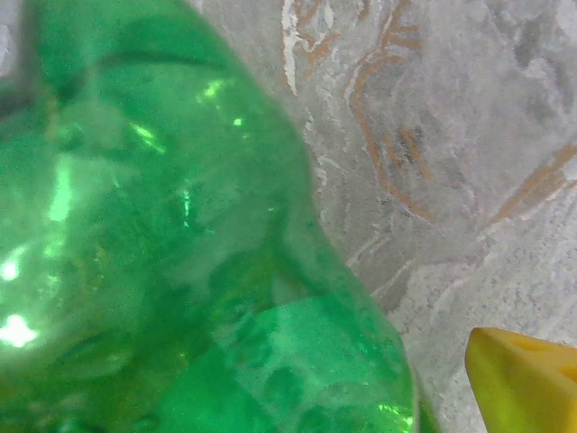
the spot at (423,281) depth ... 0.109 meters.
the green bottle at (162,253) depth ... 0.087 meters.
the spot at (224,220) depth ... 0.090 meters.
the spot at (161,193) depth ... 0.086 meters.
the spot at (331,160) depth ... 0.101 meters.
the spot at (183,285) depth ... 0.088 meters.
